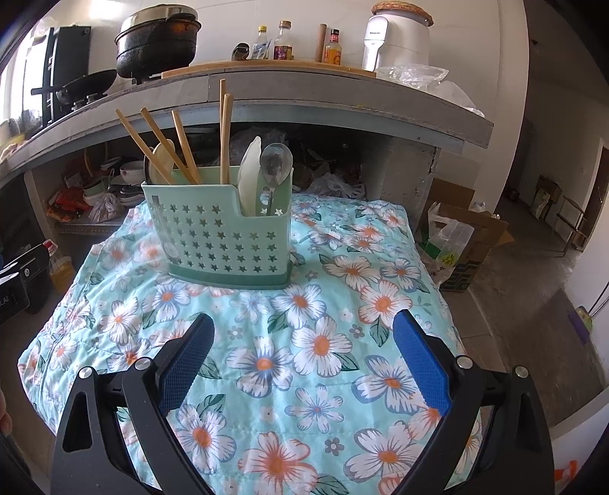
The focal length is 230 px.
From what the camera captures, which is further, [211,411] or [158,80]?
[158,80]

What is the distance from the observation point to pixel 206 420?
163 mm

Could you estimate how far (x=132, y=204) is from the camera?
0.680 meters

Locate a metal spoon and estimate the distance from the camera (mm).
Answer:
[276,162], 239 mm

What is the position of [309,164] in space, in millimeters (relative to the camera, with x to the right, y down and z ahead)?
(27, -303, 780)

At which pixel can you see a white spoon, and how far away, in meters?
(249, 171), 0.211 meters

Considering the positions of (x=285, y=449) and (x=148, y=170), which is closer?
(x=285, y=449)

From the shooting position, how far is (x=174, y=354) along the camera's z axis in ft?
0.225

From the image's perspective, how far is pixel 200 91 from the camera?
1.095ft

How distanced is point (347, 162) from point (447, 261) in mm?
452

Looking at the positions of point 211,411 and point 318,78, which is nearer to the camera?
point 211,411

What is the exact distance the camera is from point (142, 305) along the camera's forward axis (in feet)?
0.808

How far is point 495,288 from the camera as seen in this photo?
1046 millimetres

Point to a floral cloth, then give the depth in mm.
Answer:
(324,343), 231 mm

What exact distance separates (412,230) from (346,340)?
453 millimetres

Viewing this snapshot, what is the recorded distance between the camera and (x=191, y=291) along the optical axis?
27.7cm

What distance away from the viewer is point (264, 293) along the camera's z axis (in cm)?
28.6

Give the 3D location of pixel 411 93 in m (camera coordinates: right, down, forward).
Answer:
(0.206, -0.298, 0.331)

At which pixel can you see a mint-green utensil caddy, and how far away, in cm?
[217,236], 25.1 cm

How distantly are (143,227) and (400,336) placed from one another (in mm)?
453

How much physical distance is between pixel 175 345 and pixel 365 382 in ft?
0.631
